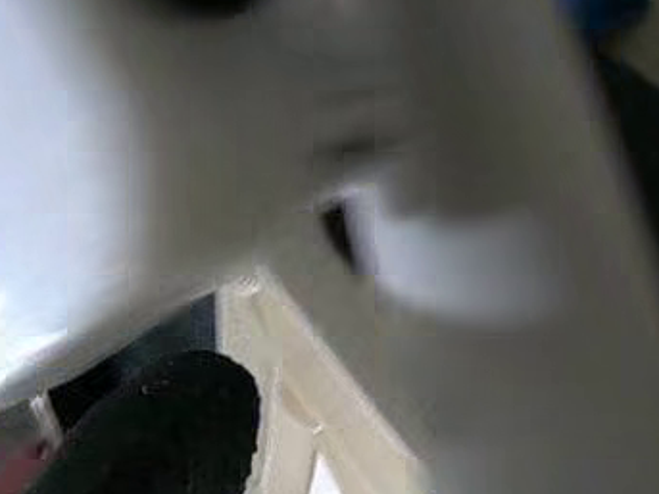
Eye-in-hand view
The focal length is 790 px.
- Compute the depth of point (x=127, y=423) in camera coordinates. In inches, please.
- Its depth is about 3.0 in.
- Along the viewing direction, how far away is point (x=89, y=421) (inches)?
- Depth: 3.1 in.
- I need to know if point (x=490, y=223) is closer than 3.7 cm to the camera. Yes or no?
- no
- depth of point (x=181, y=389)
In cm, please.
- Depth: 8.5 cm.
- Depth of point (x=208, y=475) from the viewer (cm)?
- It's about 8.1 cm away.
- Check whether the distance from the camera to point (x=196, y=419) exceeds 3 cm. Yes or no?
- yes
